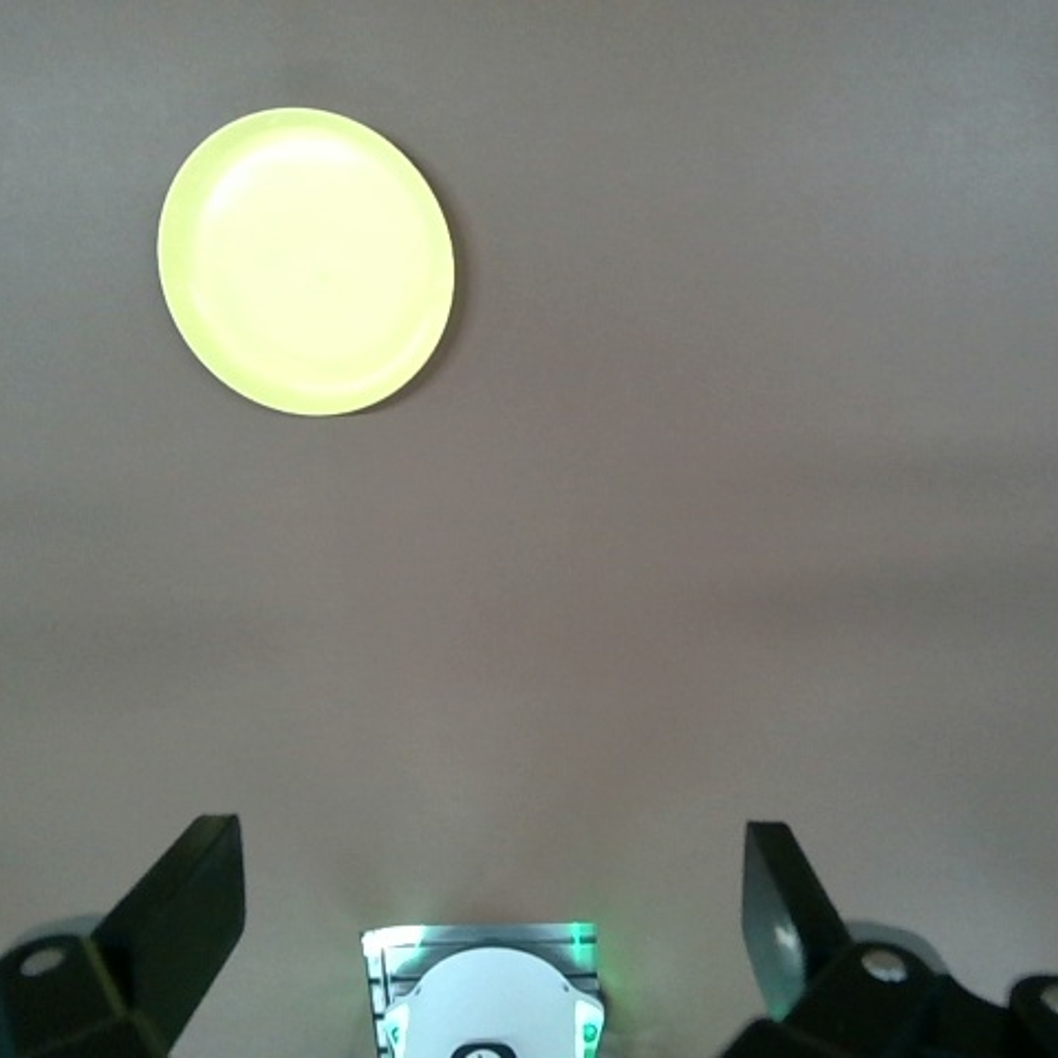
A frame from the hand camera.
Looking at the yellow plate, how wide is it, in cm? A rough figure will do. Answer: about 18cm
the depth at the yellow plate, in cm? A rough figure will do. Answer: about 55cm
